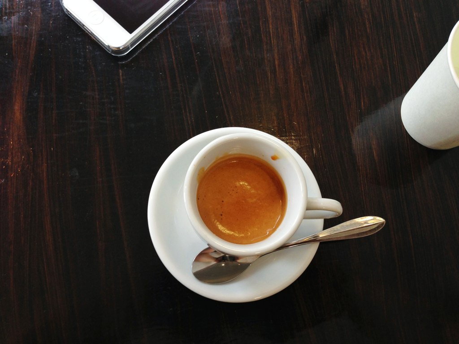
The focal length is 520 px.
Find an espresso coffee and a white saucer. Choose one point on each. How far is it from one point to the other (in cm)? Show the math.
Espresso coffee: at (241, 198), depth ≈ 34.3 cm
White saucer: at (190, 244), depth ≈ 34.1 cm
Difference in the image plane ≈ 4.5 cm
Depth difference = 34.3 − 34.1 = 0.2 cm
Straight-line distance = √(difference in the image plane² + depth difference²) = √(4.5² + 0.2²) = 4.5 cm
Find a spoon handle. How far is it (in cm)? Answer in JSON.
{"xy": [343, 231], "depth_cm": 33.6}
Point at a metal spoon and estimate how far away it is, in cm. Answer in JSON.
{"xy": [236, 265], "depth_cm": 33.4}
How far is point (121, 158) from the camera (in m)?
0.37
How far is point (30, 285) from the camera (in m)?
0.35
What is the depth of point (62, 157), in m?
0.36
